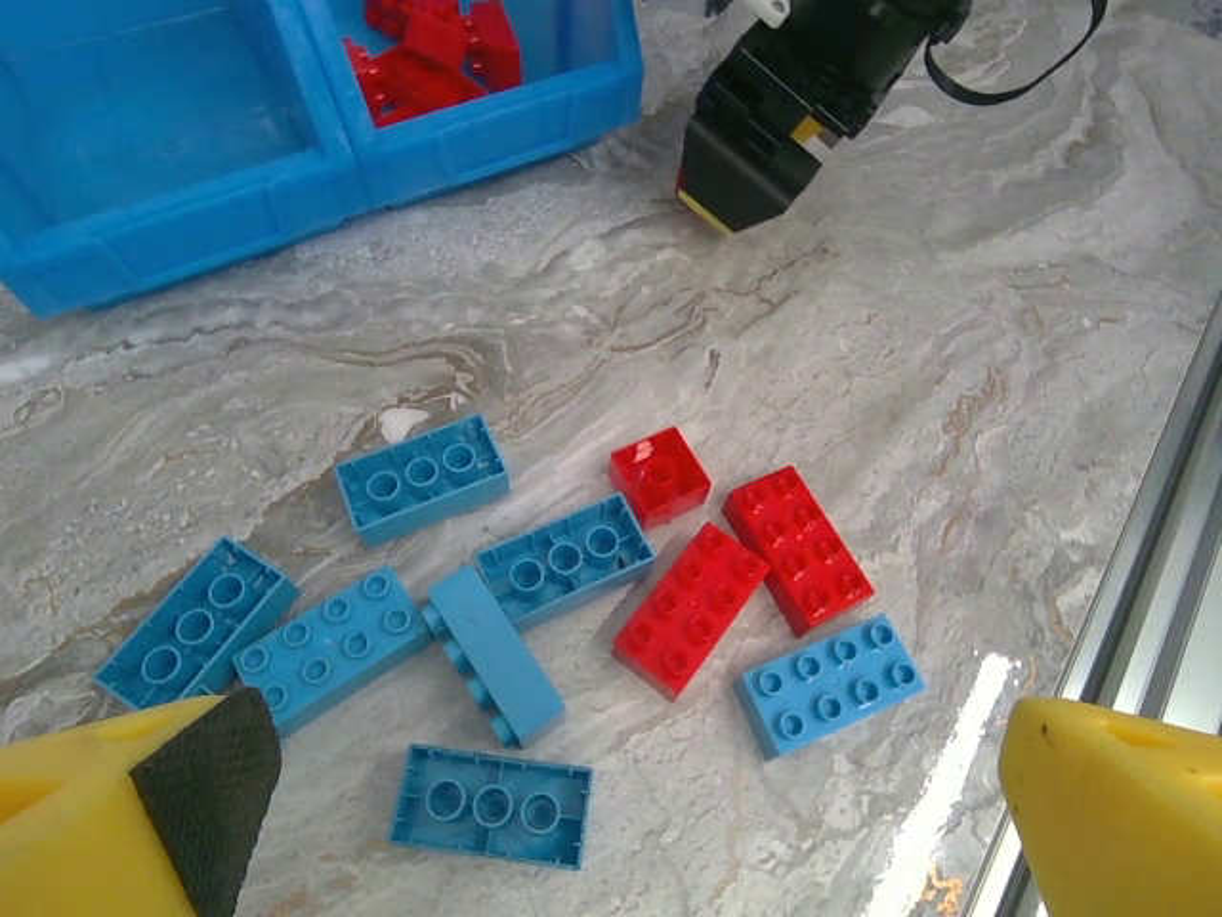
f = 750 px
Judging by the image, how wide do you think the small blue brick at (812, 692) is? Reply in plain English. The small blue brick at (812, 692) has a width of 3.1 cm.
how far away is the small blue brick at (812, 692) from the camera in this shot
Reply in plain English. Measured from the camera, the small blue brick at (812, 692) is 27.8 cm away.
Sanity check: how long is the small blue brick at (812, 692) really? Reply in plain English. The longest visible dimension of the small blue brick at (812, 692) is 6.6 cm.
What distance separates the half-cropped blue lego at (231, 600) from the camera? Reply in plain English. The range from the camera to the half-cropped blue lego at (231, 600) is 28.2 cm.
